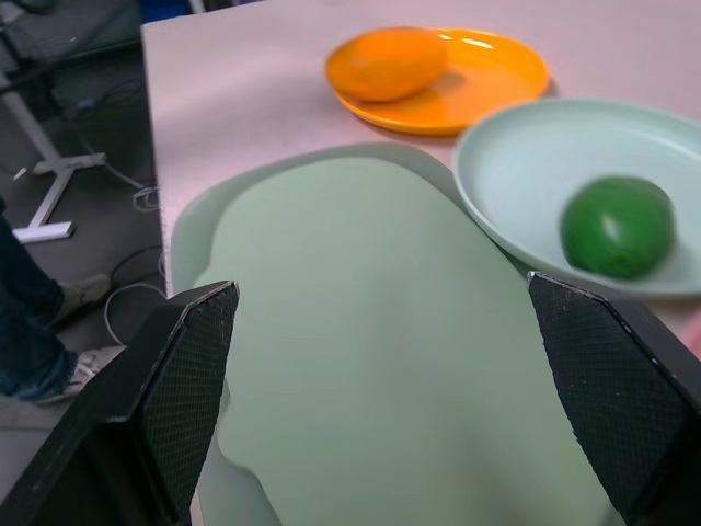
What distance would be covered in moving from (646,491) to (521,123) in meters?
0.304

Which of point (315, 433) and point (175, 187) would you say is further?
point (175, 187)

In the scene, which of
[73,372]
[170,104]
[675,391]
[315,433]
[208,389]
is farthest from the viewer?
[73,372]

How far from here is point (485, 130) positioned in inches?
12.09

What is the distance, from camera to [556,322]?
9.0 cm

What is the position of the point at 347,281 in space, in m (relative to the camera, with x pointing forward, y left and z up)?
(0.259, -0.002, -0.011)

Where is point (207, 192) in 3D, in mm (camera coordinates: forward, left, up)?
(335, 107, 55)

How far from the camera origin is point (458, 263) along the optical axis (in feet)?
0.838

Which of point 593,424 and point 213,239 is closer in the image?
point 593,424

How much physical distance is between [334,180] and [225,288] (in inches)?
9.43

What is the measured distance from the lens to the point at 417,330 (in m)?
0.230

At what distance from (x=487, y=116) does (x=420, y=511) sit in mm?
253

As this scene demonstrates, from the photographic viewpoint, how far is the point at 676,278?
22.9cm

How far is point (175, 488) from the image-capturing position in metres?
0.066

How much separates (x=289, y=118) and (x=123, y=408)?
372 mm

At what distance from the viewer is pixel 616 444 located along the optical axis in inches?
2.77

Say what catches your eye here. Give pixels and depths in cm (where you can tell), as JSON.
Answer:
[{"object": "lime", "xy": [617, 227], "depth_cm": 20.6}, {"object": "mango", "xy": [386, 64]}]

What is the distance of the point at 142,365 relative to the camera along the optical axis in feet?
0.210
